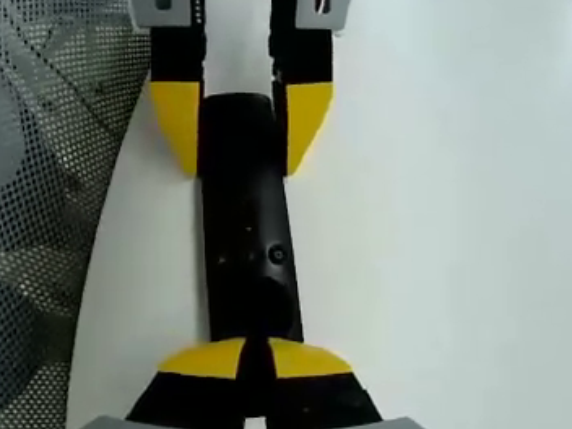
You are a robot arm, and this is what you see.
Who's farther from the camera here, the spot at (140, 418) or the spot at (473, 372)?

the spot at (473, 372)

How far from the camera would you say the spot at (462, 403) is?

14cm

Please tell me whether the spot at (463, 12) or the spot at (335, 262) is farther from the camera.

the spot at (463, 12)

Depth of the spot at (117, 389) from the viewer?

13cm

